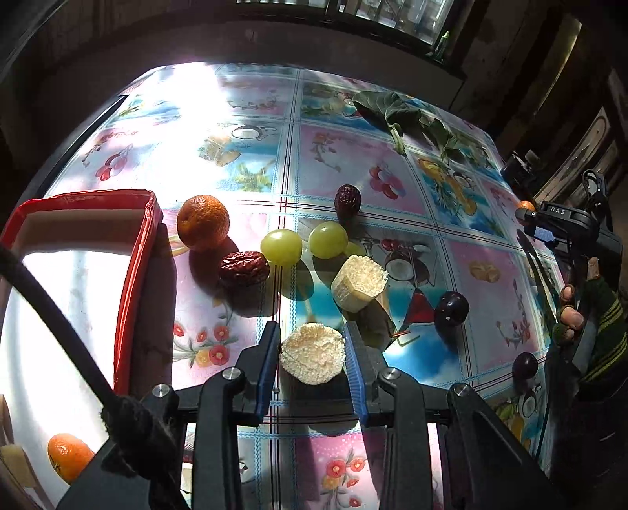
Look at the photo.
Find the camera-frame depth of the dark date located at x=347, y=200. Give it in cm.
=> around 17.7 cm
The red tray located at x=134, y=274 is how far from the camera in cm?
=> around 10.5 cm
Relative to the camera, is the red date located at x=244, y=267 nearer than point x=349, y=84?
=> yep
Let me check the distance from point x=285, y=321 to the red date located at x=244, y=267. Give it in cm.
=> around 4.0 cm
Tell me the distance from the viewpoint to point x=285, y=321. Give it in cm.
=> around 14.2 cm
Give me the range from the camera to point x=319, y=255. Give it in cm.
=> around 15.9 cm
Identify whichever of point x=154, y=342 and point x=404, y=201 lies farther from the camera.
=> point x=404, y=201
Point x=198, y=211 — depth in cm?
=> around 13.1 cm
